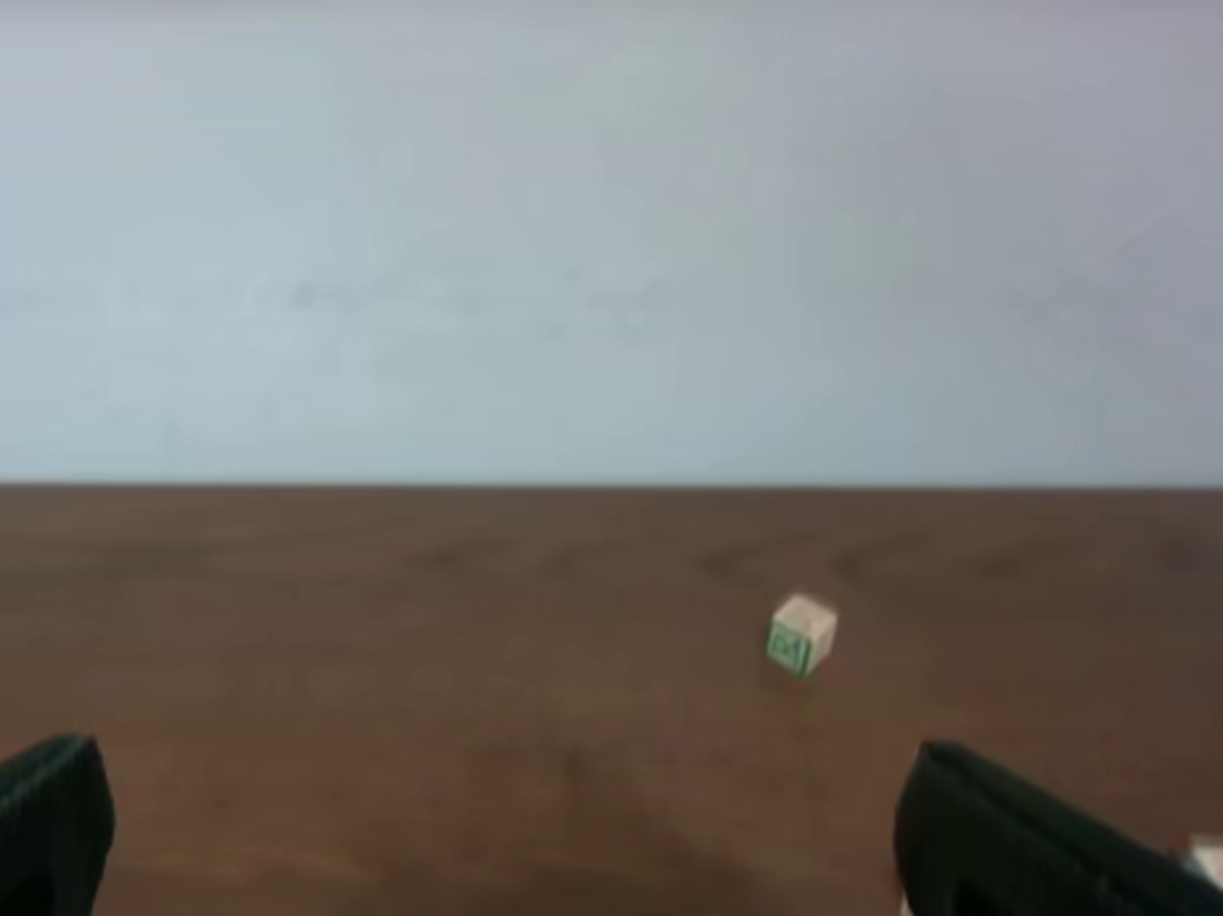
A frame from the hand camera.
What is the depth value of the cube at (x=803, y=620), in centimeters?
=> ~52 centimeters
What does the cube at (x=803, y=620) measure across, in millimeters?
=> ~37 millimeters
